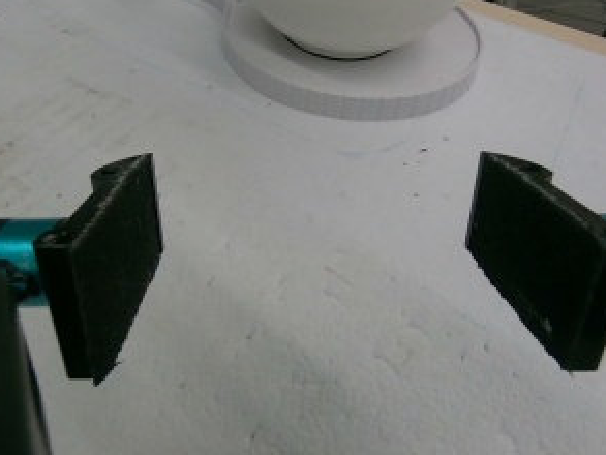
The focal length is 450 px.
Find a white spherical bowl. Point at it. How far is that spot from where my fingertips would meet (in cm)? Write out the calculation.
Where the fingertips would meet: pixel (314, 232), depth ≈ 11.2 cm
White spherical bowl: pixel (350, 13), depth ≈ 21.9 cm
Forward = object depth - fingertip depth = 21.9 - 11.2 = 10.7 cm
Right of the fingertips ≈ 2.6 cm
Down from the fingertips ≈ -10.1 cm
Distance = √(forward² + right² + down²) = √(10.7² + 2.6² + (-10.1)²) = 14.9 cm
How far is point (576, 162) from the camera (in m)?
0.233
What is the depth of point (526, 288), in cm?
9.1
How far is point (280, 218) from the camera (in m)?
0.201
